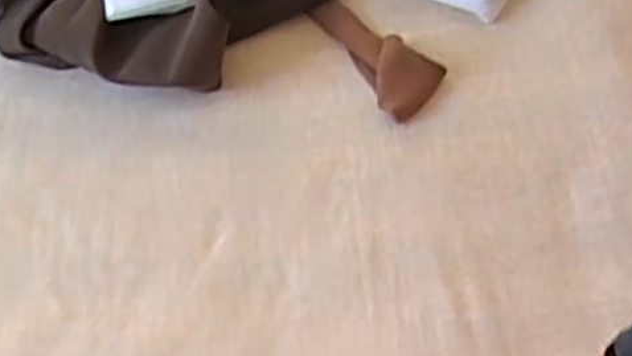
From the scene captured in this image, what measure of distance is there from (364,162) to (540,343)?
0.769ft

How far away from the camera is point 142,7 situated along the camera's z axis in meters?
0.874

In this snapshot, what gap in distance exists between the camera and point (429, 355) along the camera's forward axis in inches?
27.99

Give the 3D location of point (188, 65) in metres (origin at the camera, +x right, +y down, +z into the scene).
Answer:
(-0.129, -0.115, 0.888)

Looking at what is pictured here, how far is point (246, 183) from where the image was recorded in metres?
0.814

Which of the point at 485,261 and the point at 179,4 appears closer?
the point at 485,261

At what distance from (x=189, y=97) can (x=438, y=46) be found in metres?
0.260

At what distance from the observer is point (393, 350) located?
2.349 ft

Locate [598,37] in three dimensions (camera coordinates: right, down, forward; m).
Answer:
(0.287, -0.143, 0.835)

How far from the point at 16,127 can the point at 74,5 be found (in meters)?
0.134

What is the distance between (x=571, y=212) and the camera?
0.749m

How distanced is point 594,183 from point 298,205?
0.908 feet

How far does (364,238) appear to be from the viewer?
0.770m

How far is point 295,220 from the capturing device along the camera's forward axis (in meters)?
0.794

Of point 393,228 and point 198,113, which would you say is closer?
point 393,228

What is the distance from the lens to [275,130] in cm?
84.0

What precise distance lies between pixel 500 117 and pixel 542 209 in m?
0.109

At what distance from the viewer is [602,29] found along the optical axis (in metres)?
0.838

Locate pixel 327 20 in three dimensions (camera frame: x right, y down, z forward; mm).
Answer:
(14, -169, 914)

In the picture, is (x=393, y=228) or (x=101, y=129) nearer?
(x=393, y=228)

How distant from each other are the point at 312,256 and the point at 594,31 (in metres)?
0.367
